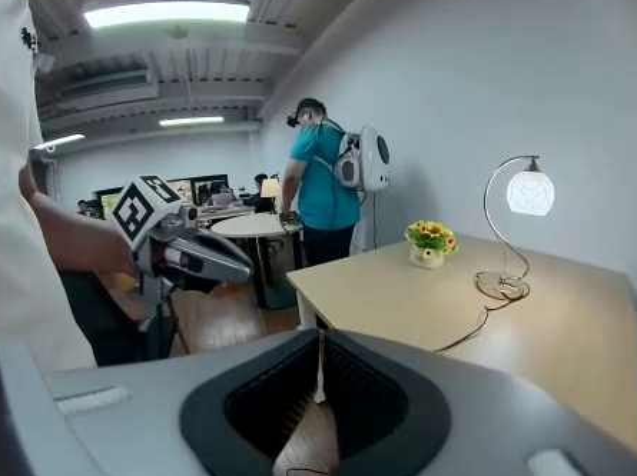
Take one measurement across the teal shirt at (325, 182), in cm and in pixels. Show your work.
Actual span ≈ 58.8 cm
Edge pixels: (318, 126), (331, 229)
Apparent span = sqrt((331 - 318)^2 + (229 - 126)^2) = 104 px
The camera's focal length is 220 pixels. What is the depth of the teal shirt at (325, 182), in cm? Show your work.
Distance = focal length * actual span / apparent span = 220 * 58.8 / 104 = 124.4 cm
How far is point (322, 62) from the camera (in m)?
1.923
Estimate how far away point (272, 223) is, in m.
1.591
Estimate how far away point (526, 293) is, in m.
0.475
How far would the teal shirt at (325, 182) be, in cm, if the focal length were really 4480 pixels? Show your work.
Distance = focal length * actual span / apparent span = 4480 * 58.8 / 104 = 2532.9 cm
